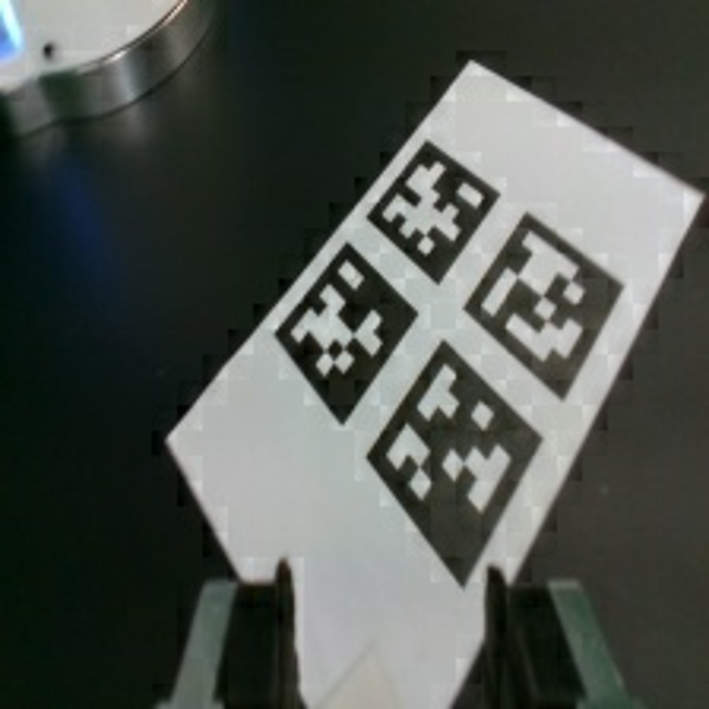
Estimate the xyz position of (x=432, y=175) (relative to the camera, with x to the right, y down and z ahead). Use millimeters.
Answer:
(38, -51, 263)

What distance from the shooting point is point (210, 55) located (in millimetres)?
354

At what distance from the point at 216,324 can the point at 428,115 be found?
0.136 metres

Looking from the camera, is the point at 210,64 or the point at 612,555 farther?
the point at 210,64

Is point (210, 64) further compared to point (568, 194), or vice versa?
point (210, 64)

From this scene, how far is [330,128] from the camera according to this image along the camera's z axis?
29.5 cm

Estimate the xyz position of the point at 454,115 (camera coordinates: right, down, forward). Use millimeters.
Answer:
(53, -74, 282)

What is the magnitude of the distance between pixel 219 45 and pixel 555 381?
0.272m

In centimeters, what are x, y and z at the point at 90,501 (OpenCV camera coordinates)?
(-11.2, 3.6, 20.8)

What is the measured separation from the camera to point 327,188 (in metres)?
0.272

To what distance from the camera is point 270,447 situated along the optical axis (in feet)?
0.677

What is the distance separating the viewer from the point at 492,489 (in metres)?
0.185

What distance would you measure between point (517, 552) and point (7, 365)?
24.5 centimetres

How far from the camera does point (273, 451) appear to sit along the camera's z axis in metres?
0.205

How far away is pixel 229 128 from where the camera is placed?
0.312 m

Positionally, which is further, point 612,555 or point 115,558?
point 115,558

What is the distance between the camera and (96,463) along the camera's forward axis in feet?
0.709

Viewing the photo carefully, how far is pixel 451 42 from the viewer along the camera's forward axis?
12.36 inches

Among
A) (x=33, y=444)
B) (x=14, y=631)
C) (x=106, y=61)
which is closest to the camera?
(x=14, y=631)

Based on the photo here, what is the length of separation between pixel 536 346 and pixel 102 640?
179 mm

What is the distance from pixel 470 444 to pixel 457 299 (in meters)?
0.046

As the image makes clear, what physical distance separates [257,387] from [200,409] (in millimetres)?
26

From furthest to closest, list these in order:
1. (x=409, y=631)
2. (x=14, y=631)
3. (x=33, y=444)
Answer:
(x=33, y=444)
(x=14, y=631)
(x=409, y=631)
